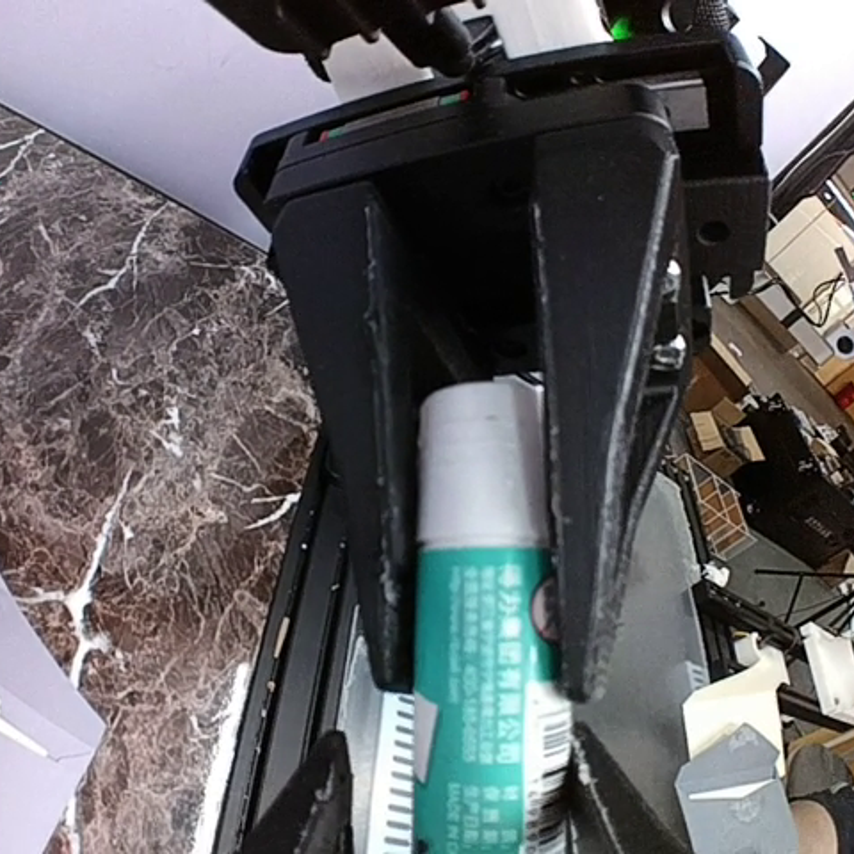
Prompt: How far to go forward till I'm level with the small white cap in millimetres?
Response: 14 mm more.

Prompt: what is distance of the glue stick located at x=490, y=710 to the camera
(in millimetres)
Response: It's roughly 74 mm from the lens.

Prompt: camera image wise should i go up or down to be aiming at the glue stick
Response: It has to go up to point at the glue stick.

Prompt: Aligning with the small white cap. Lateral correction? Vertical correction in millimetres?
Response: Just 3 mm right and 53 mm up.

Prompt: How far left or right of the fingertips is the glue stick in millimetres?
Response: Just about 4 mm right.

